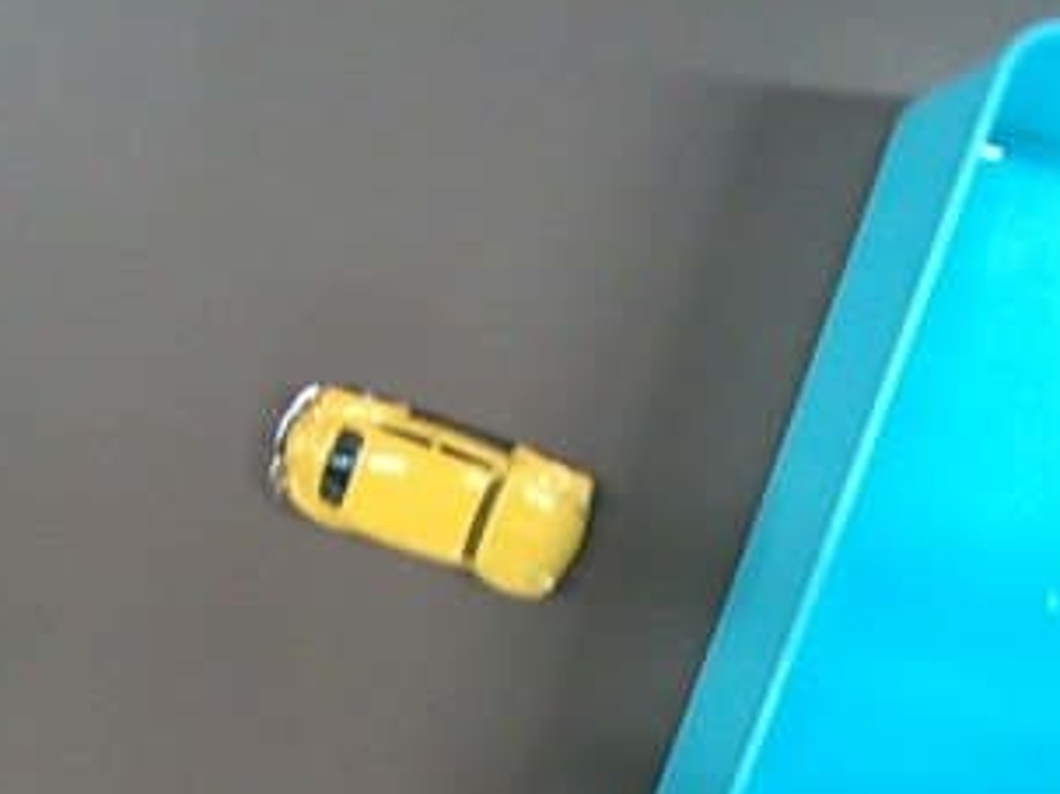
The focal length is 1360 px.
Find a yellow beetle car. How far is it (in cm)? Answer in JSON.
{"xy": [428, 487], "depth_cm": 44.4}
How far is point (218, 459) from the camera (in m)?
0.48
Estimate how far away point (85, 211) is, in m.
0.46
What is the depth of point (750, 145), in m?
0.45
